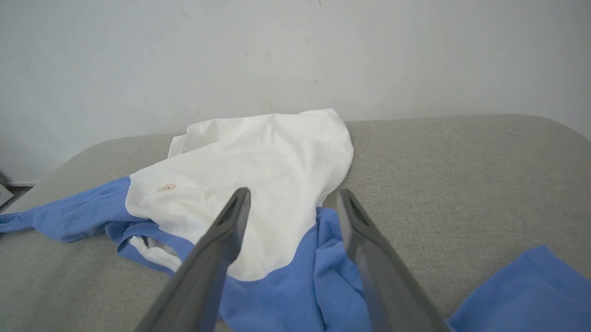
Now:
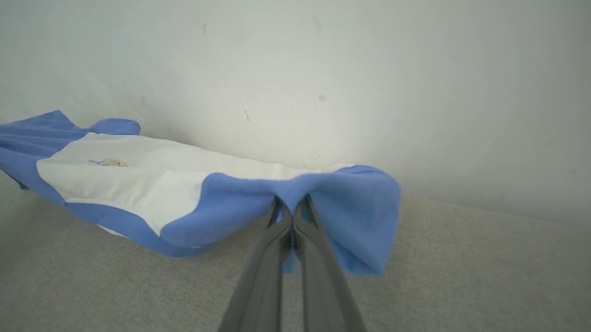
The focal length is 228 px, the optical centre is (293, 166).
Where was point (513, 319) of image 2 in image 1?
[444, 137]
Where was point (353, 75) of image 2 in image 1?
[346, 57]
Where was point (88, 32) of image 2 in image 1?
[183, 59]
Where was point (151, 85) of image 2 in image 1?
[221, 88]
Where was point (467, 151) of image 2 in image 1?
[421, 92]
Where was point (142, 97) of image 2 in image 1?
[213, 99]
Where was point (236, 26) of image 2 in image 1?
[279, 42]
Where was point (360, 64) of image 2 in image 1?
[349, 51]
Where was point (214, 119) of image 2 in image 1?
[263, 104]
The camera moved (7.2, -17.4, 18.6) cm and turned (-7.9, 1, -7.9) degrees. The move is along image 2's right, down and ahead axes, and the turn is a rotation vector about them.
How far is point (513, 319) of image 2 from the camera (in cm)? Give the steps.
In image 1: (444, 137)
Lens distortion: too large to triangulate
Estimated depth ≈ 15.9 cm
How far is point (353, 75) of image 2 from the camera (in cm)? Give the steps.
In image 1: (346, 57)
Lens distortion: small
Corrected for the turn = (346, 57) rotated by (7.9, -1, 7.9) degrees = (364, 25)
Parallax in y = 25 − 75 = -50 px
Pixels from centre = 25 − 166 = -141 px
Depth = (focal length × move down − pixels from centre × move ahead) / parallax = (228 × (-17.4) − (-141) × 18.6) / (-50) = (-3967.2 − (-2622.6)) / (-50) = -1344.6 / (-50) = 26.9 cm
